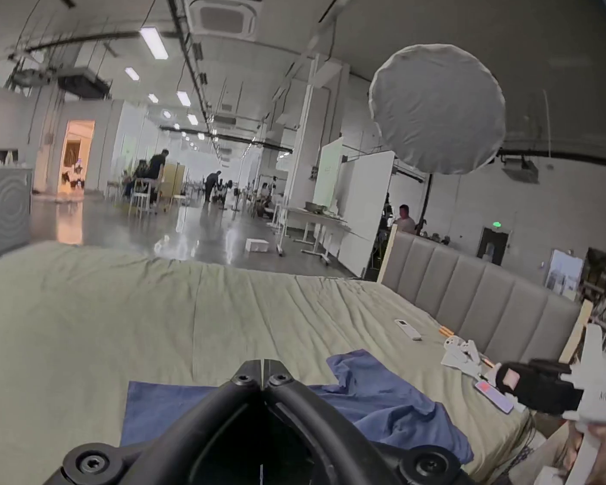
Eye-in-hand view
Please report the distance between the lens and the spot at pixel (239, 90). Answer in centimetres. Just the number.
725
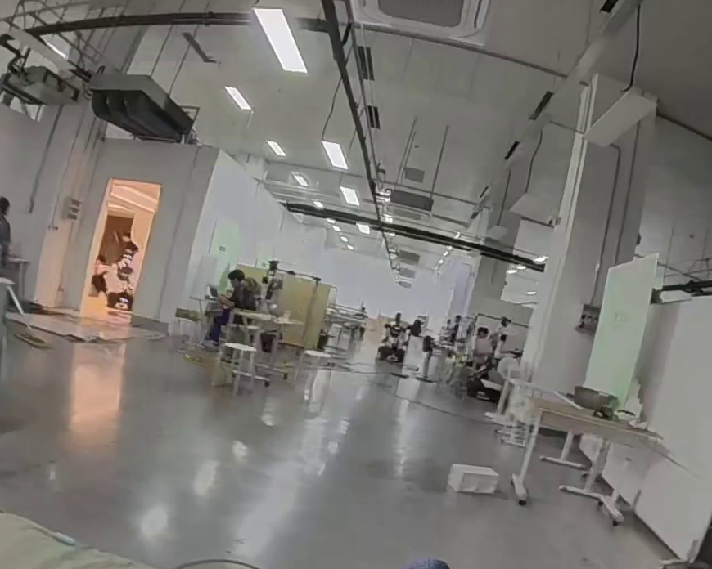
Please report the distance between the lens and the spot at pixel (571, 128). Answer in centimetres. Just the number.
651
